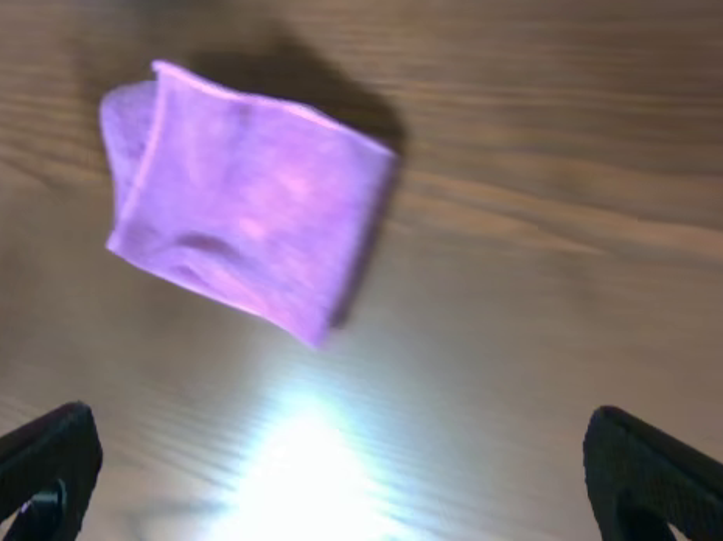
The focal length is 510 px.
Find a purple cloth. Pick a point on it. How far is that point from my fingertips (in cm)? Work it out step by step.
Where the fingertips would meet: pixel (333, 444), depth ~ 9.5 cm
Purple cloth: pixel (251, 181), depth ~ 28.7 cm
Forward = object depth - fingertip depth = 28.7 - 9.5 = 19.2 cm
Right of the fingertips ~ -4.7 cm
Down from the fingertips ~ -7.9 cm
Distance = sqrt(forward**2 + right**2 + down**2) = sqrt(19.2**2 + (-4.7)**2 + (-7.9)**2) = 21.3 cm
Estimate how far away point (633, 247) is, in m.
0.265
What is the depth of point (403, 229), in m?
0.299
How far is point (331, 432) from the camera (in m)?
0.303
